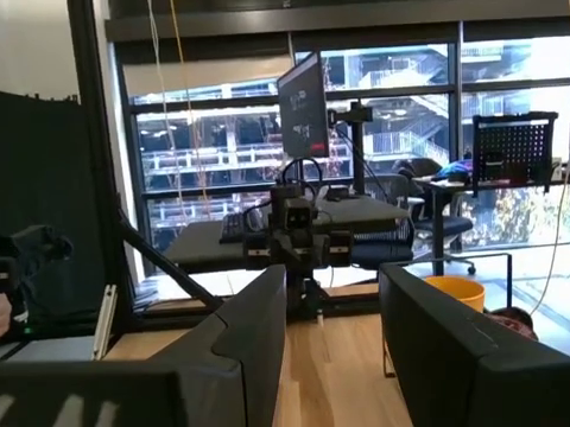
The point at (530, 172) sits 242 centimeters from the camera.
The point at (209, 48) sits 405 centimeters from the camera.
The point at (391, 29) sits 399 centimeters from the camera.
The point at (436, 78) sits 408 centimeters from the camera.
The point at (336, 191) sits 167 centimeters from the camera.
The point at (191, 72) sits 410 centimeters from the camera.
